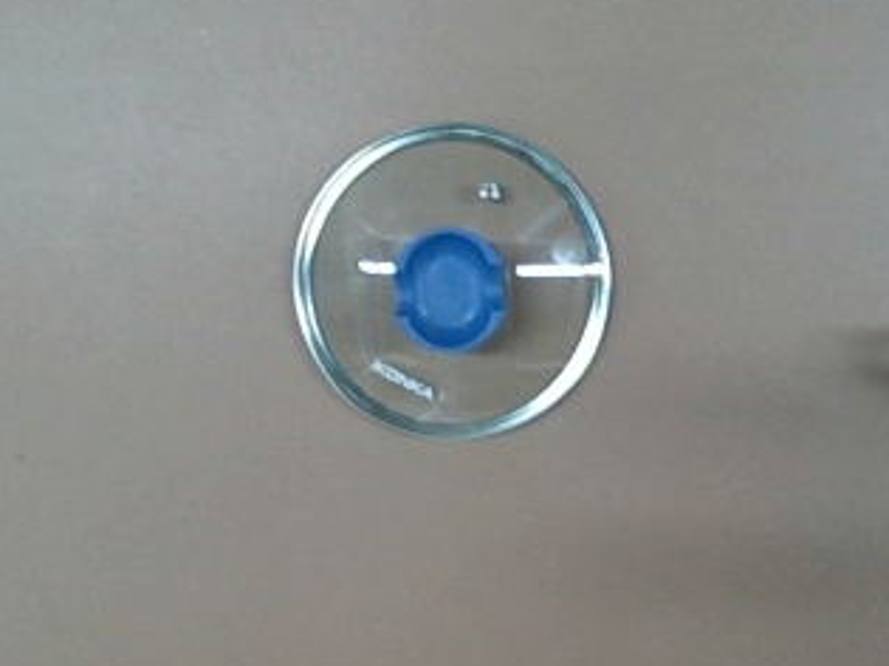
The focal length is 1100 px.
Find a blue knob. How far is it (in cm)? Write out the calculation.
Position in the image: (452, 275)
Opposite edges: (451, 229), (451, 351)
Size in the image = 351 - 229 = 122 px
True size ~ 6.1 cm
Distance from the camera = focal length * true size / size in the image = 1100 * 6.1 / 122 = 55.0 cm
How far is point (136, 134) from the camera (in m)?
0.596
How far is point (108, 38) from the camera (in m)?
0.587
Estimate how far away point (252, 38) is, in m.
0.586
